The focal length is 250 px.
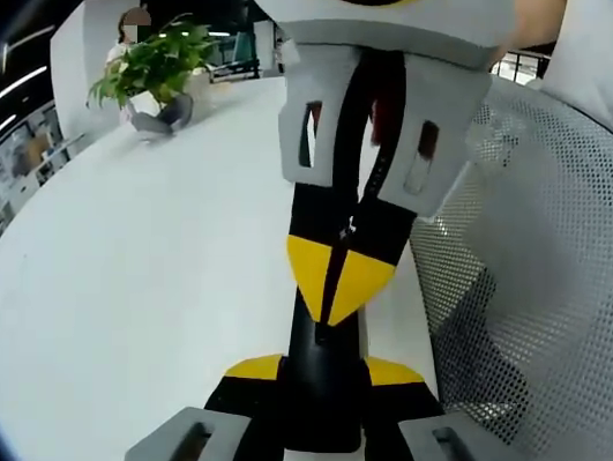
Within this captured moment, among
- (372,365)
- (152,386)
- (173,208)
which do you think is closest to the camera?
(372,365)

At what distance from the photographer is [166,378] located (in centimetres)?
11.5

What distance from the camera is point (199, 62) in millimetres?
478

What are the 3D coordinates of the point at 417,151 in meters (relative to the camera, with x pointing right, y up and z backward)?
(0.040, 0.029, -0.079)

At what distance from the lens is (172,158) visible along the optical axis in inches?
14.41

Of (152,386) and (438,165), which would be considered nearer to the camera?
(438,165)

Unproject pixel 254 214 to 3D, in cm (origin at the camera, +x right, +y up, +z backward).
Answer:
(-5.0, 1.5, -23.1)

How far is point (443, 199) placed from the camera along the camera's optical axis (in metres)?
0.08

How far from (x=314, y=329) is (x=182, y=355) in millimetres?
89

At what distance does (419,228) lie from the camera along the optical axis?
19.8 cm

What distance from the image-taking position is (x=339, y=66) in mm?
77

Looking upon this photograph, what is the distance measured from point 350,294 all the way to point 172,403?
0.413ft

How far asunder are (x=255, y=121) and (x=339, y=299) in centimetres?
46.5

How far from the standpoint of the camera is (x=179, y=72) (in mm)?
453

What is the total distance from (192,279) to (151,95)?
1.920ft

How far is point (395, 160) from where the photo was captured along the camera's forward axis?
0.268 feet

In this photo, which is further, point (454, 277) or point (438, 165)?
point (454, 277)

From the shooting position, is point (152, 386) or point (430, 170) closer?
point (430, 170)

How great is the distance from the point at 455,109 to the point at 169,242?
238 mm

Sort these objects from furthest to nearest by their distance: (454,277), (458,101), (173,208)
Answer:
(173,208), (454,277), (458,101)

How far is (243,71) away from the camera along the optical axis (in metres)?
1.51

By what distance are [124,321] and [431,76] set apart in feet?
0.78

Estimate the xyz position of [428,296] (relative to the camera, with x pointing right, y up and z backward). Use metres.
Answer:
(0.093, -0.051, -0.166)
